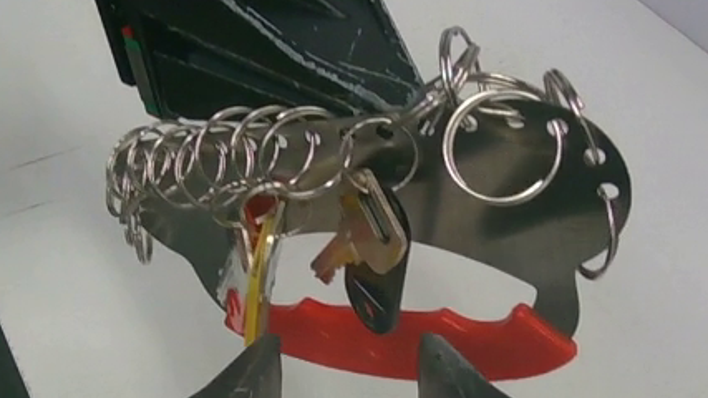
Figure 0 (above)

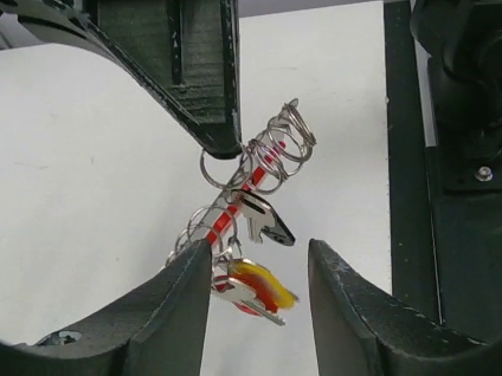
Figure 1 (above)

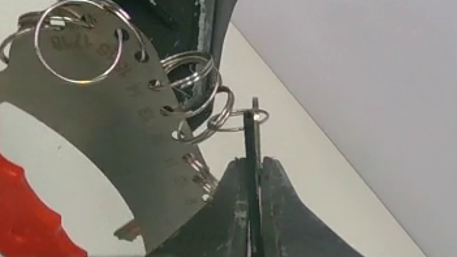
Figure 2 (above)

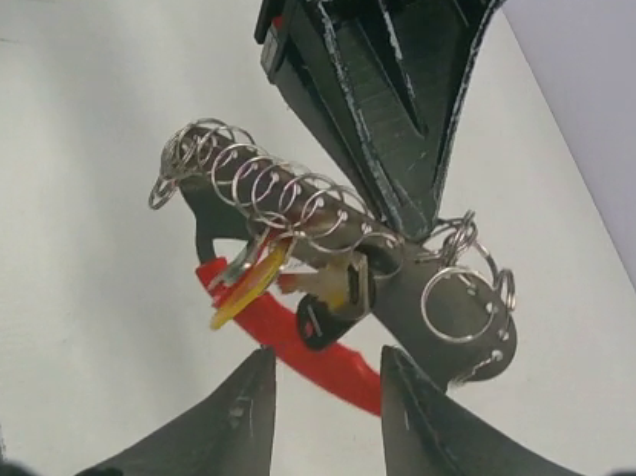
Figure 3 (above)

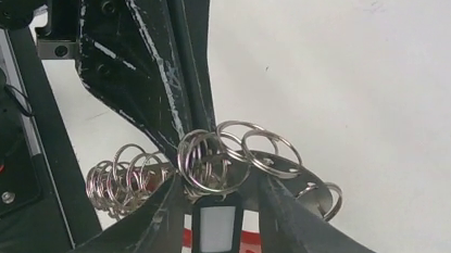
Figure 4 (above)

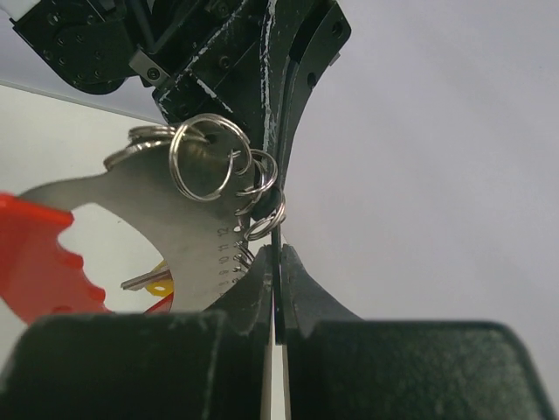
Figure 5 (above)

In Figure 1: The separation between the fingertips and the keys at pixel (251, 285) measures 6 centimetres.
